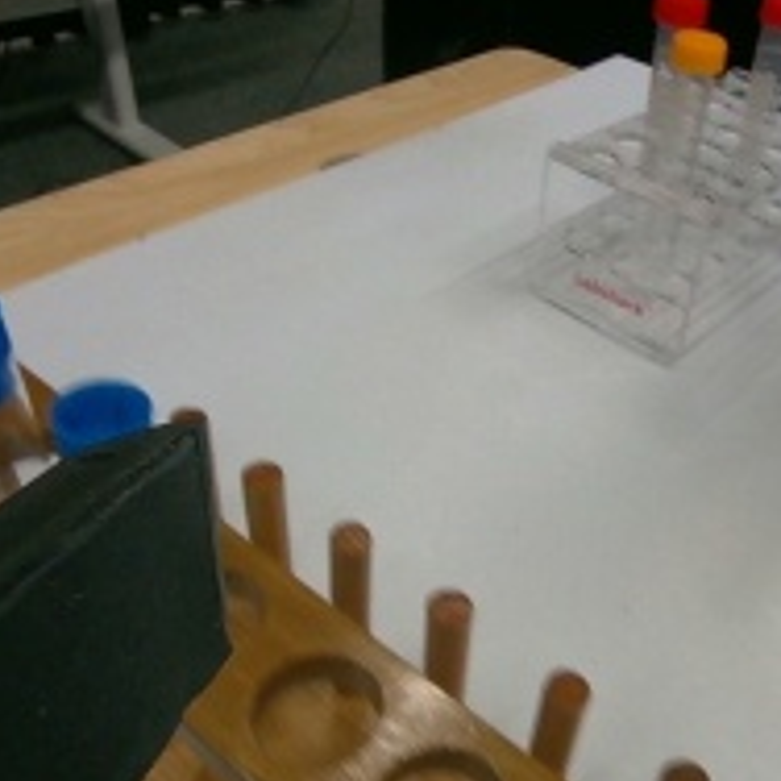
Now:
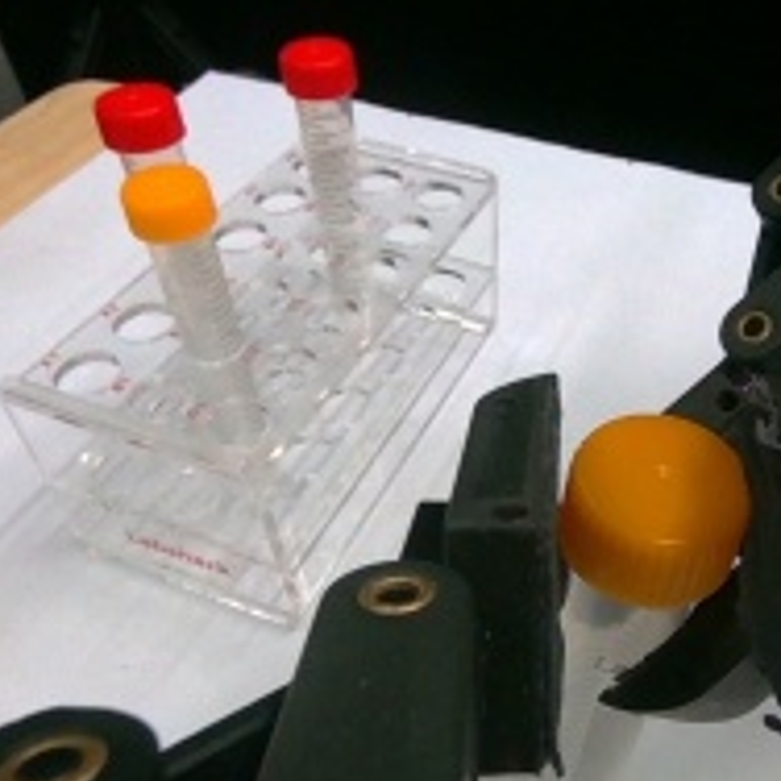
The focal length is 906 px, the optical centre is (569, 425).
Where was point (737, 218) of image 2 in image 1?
out of view
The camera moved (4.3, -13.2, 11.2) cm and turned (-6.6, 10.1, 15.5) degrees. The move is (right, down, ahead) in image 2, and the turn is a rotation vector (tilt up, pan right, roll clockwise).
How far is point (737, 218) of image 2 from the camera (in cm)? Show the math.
Same point in image 1: out of view, so can't triangulate
Depth by eye ≈ 43.8 cm
